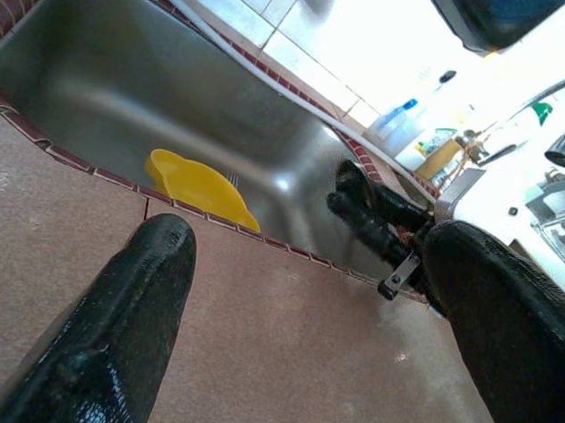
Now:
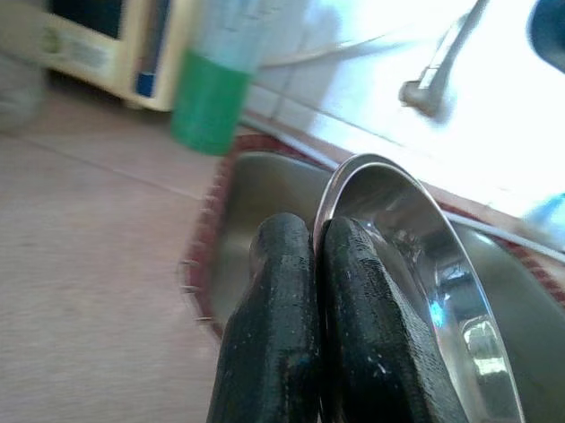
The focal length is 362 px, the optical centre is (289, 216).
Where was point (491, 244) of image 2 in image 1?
[337, 139]
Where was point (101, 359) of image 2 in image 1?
out of view
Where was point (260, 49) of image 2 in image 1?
out of view
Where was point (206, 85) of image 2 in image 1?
out of view
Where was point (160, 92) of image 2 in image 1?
out of view
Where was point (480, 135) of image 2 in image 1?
[350, 37]
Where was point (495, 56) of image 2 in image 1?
out of view
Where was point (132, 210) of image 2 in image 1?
out of view
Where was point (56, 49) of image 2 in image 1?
out of view
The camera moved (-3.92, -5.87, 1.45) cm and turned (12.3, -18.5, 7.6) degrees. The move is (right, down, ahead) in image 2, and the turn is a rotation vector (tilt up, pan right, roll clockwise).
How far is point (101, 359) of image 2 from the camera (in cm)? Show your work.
In image 1: out of view, so can't triangulate
Depth ≈ 14.2 cm
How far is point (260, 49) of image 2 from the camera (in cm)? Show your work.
In image 1: out of view, so can't triangulate
Depth ≈ 30.3 cm
